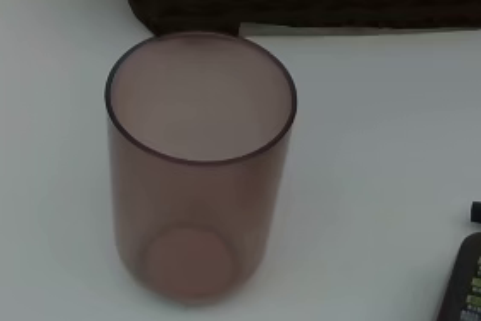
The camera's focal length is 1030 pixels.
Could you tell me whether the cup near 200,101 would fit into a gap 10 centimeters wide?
yep

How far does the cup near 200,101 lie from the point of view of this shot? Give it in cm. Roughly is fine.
41 centimeters

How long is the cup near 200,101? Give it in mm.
110 millimeters

